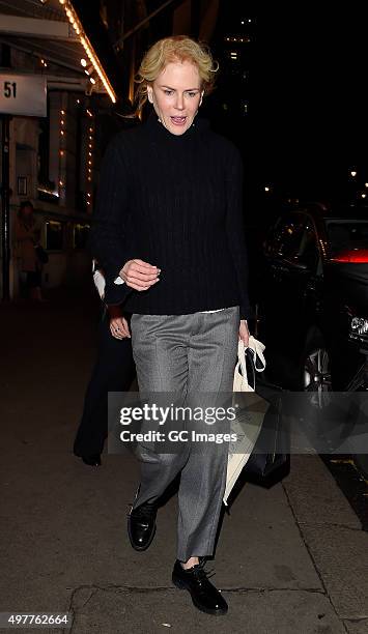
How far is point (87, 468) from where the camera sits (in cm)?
468

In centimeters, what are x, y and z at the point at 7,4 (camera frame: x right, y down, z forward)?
(-277, -491, 1141)

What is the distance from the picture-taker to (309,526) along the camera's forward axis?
384cm

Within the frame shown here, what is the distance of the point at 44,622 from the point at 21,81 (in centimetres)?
981

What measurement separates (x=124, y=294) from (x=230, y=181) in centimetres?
67

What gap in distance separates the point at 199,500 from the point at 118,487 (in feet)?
4.63

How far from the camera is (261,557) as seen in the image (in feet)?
11.3

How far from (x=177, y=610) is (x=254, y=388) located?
1.04 m

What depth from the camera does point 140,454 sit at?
3.19 m

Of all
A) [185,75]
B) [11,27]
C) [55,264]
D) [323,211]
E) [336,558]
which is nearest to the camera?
[185,75]

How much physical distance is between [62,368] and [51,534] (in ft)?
14.7

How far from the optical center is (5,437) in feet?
17.4

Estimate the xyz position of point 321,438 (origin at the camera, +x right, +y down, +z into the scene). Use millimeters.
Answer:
(1006, 889, 5301)

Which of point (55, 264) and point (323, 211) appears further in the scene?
point (55, 264)

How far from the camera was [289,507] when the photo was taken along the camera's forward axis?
13.5 ft

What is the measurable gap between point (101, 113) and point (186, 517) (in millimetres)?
24699

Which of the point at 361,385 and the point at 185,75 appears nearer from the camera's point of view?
the point at 185,75

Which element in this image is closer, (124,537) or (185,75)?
(185,75)

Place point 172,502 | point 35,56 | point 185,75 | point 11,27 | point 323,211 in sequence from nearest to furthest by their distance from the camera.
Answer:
point 185,75, point 172,502, point 323,211, point 11,27, point 35,56

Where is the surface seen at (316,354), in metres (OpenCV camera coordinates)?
(1.03, 0.29, 5.62)

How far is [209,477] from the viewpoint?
9.96ft

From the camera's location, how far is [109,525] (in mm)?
3781

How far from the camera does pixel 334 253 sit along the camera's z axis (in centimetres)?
603
